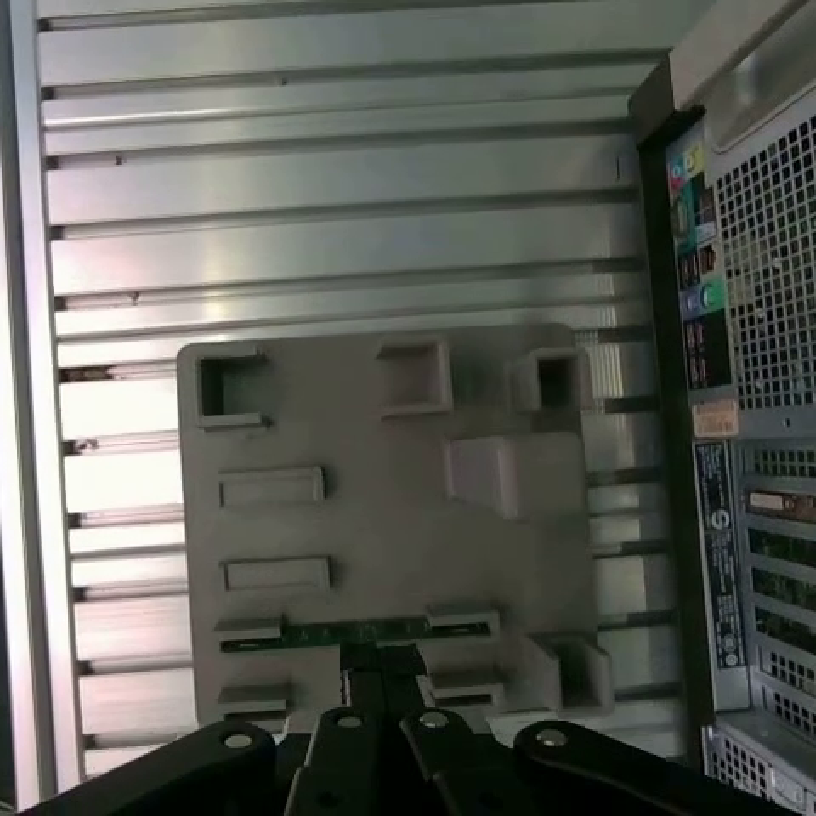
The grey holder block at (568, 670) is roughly 42 mm across.
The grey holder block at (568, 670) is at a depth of 345 mm.
